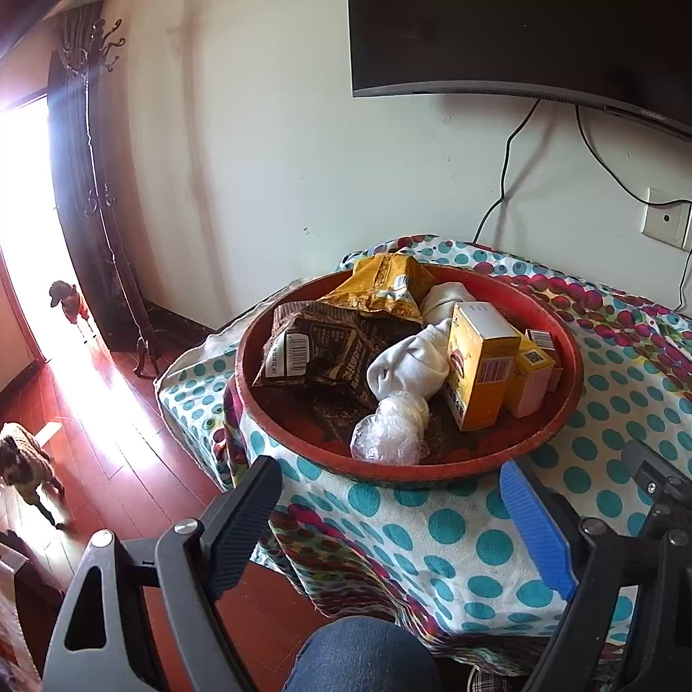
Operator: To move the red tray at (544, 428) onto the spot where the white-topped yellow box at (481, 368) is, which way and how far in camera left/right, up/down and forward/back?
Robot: left: 44mm, then up: 41mm, then forward: 8mm
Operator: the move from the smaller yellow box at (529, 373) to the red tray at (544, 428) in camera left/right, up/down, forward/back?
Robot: right: 0mm, then down: 37mm, then back: 29mm
